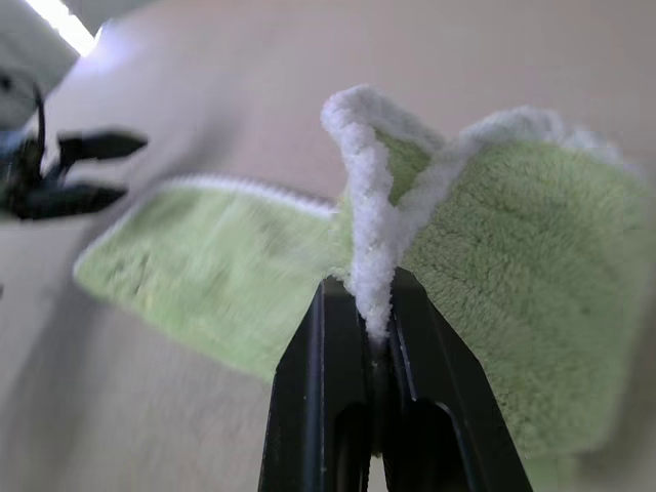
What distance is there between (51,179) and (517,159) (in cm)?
34.9

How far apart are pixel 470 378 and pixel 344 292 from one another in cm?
2.5

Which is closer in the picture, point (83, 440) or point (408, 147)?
point (408, 147)

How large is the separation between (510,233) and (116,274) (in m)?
0.30

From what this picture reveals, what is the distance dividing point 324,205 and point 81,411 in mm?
220

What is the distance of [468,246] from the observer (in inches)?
4.59

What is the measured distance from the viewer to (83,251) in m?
0.38

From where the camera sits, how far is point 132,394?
261 millimetres

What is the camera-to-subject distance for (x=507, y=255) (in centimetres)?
11.5

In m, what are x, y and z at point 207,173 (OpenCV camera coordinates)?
(-0.102, -0.064, 0.360)

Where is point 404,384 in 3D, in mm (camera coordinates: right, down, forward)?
(12, 21, 60)

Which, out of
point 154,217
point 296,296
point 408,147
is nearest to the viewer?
point 408,147

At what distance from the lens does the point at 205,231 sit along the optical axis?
11.38 inches

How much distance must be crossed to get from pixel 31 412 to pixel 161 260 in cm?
15.5

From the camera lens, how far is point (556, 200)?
0.12 m

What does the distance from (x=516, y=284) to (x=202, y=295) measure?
0.629ft

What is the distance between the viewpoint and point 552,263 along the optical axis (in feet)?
0.37

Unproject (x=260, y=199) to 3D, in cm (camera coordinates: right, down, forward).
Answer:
(-4.2, -3.2, 27.9)

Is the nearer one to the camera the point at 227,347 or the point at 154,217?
the point at 227,347

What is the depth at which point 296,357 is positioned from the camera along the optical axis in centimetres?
6.5

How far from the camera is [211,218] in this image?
29.5 centimetres

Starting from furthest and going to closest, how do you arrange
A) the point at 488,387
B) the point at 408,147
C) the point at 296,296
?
the point at 296,296, the point at 408,147, the point at 488,387

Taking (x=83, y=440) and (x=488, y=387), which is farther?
(x=83, y=440)
